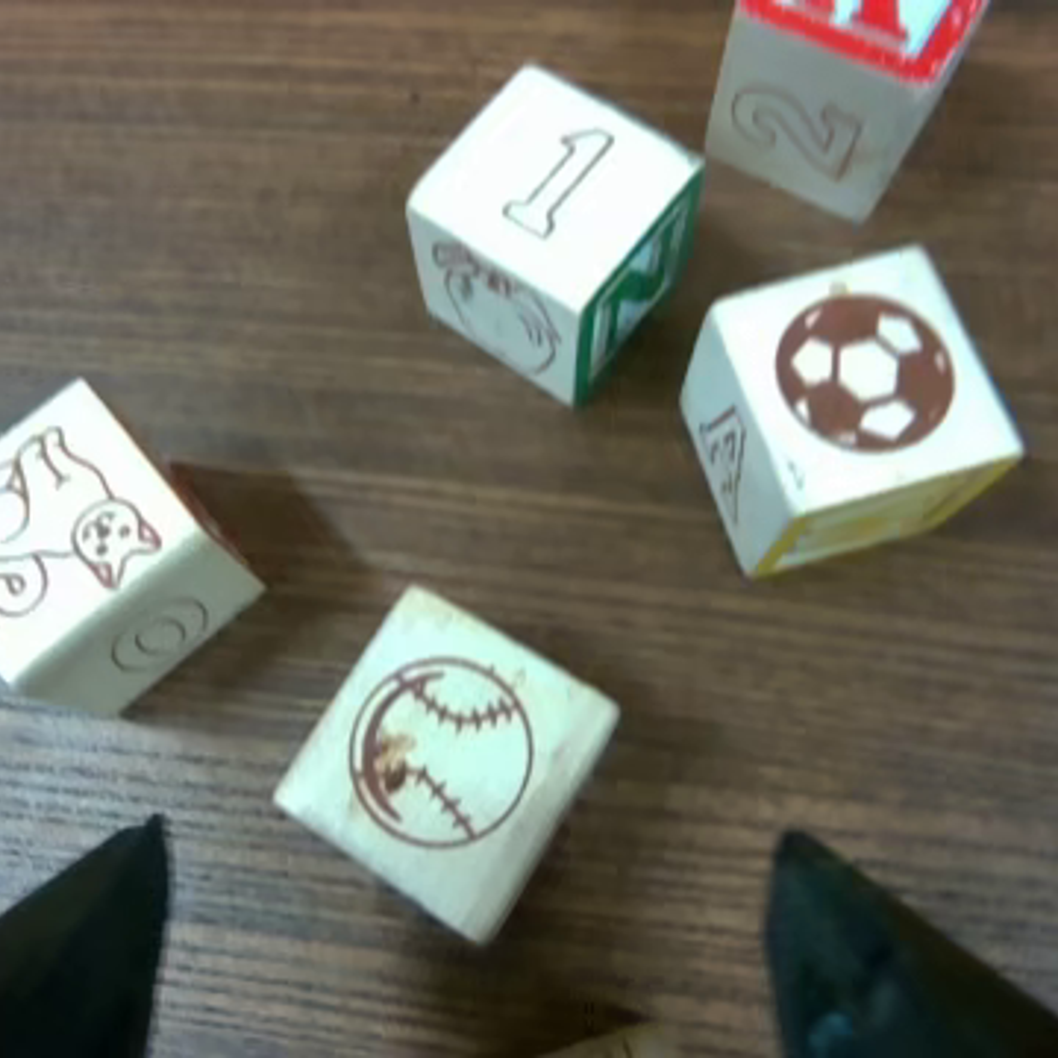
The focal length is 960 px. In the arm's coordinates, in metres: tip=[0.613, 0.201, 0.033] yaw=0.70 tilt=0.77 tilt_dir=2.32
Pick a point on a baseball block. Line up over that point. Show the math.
Baseball block: at (439, 756)
Spot straight below the gripper: (470, 875)
Error right in the picture: about -0.003 m
Error up in the picture: about 0.013 m
Picture right, in the arm's axes = (cos(yaw), sin(yaw)) = (cos(0.70), sin(0.70)) = (0.765, 0.644)
Picture up, in the arm's axes = (-sin(yaw), cos(yaw)) = (-0.644, 0.765)
Move = error right * picture right + error up * picture up = -0.003 * (0.765, 0.644) + 0.013 * (-0.644, 0.765) = (-0.011, 0.008) m
Goal = tip + move = (0.613, 0.201) + (-0.011, 0.008) = (0.602, 0.209) m
Length of the move = sqrt((-0.011)^2 + 0.008^2) = 0.014 m
Lined up to begin with (within 0.02 m)? 0.014 < 0.02, so yes
